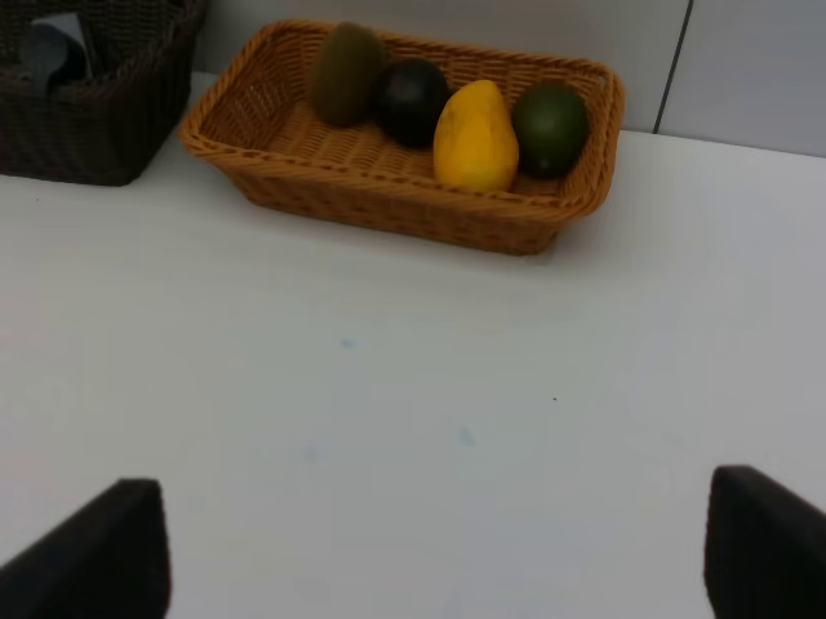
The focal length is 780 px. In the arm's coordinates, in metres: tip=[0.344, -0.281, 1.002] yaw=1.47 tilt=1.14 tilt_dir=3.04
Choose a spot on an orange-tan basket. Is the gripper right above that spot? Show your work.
Orange-tan basket: at (389, 200)
Where the gripper would land: below the picture
Offset right in the picture ≈ -0.006 m
Offset up in the picture ≈ 0.365 m
Picture right, in the arm's axes = (cos(yaw), sin(yaw)) = (cos(1.47), sin(1.47)) = (0.101, 0.995)
Picture up, in the arm's axes = (-sin(yaw), cos(yaw)) = (-0.995, 0.101)
Move = offset right · picture right + offset up · picture up = -0.006 · (0.101, 0.995) + 0.365 · (-0.995, 0.101) = (-0.364, 0.031) m
Target = tip + move = (0.344, -0.281) + (-0.364, 0.031) = (-0.020, -0.250) m
Length of the move = √((-0.364)² + 0.031²) = 0.365 m
Lined up (within 0.02 m)? 0.365 ≥ 0.02, so no
